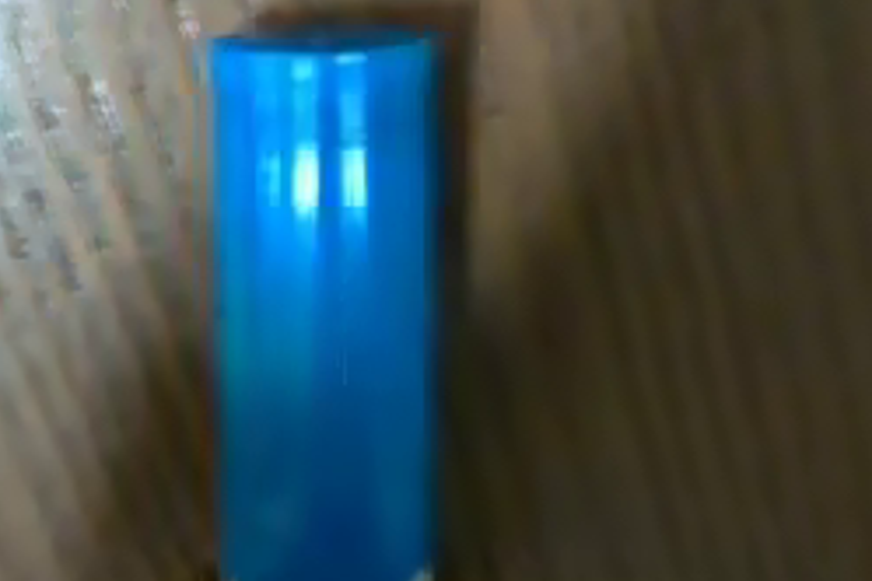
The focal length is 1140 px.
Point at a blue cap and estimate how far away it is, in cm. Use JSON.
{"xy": [323, 113], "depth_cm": 7.0}
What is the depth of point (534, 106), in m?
0.082
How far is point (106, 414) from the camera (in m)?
0.088
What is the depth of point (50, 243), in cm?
8.3
